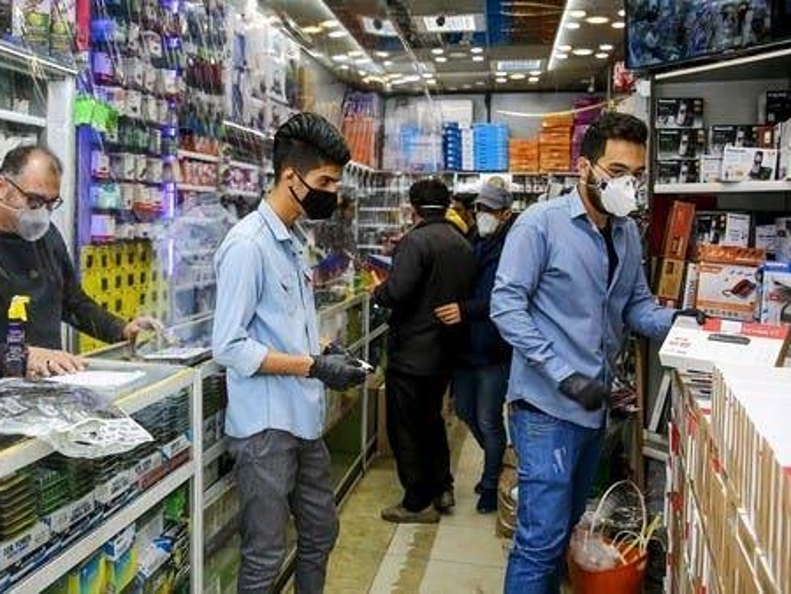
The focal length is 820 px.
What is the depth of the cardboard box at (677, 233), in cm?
348.2
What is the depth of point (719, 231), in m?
3.369
